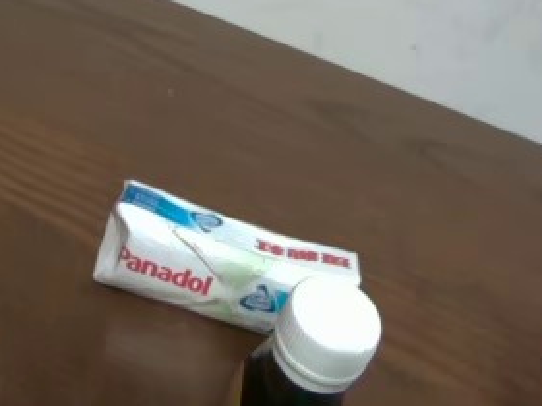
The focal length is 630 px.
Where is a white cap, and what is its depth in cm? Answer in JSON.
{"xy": [328, 333], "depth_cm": 18.3}
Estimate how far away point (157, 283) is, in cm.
30.7
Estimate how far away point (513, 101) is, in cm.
59.8
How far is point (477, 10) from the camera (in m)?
0.570
